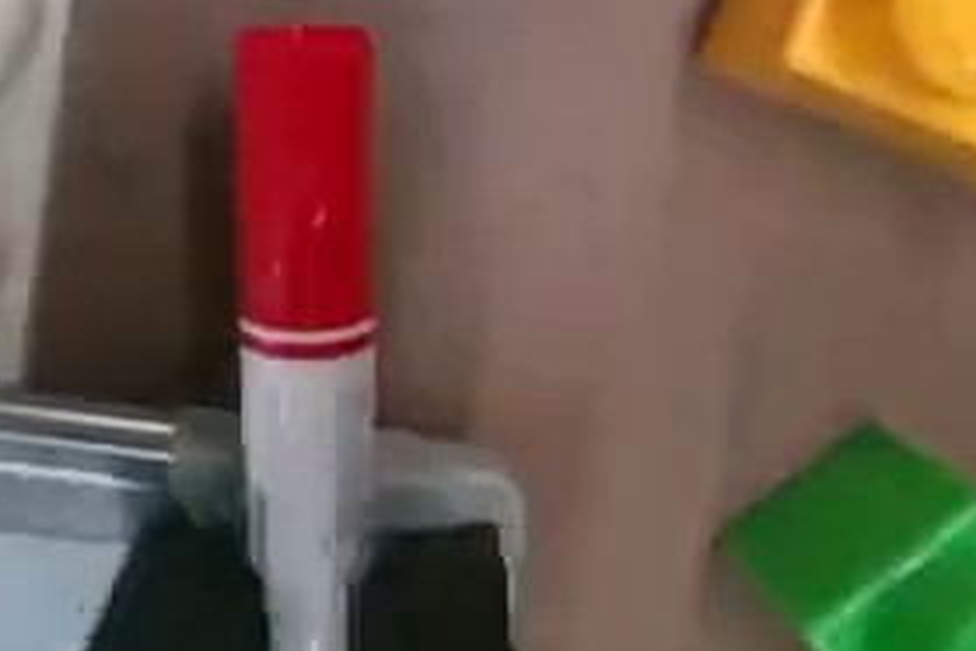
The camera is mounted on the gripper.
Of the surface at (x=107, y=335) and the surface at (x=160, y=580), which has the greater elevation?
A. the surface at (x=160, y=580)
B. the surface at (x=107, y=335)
A.
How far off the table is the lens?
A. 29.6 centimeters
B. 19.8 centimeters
B.
